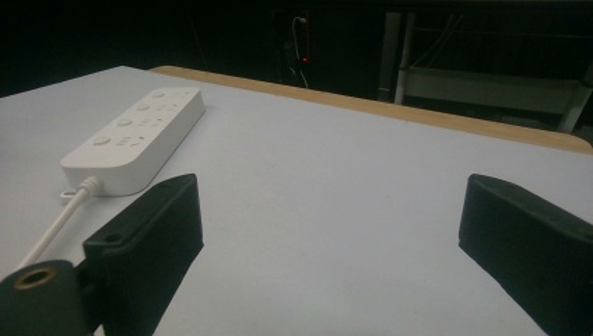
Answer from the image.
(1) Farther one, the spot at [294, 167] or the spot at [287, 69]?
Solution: spot at [287, 69]
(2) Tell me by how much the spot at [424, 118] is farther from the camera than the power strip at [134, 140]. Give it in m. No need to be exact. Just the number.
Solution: 0.13
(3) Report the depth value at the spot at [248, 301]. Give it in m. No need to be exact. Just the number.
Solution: 0.18
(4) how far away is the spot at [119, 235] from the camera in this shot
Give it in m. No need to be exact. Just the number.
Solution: 0.06
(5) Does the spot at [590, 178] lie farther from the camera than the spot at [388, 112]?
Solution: No
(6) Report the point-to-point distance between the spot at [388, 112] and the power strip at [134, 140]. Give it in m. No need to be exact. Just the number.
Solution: 0.33
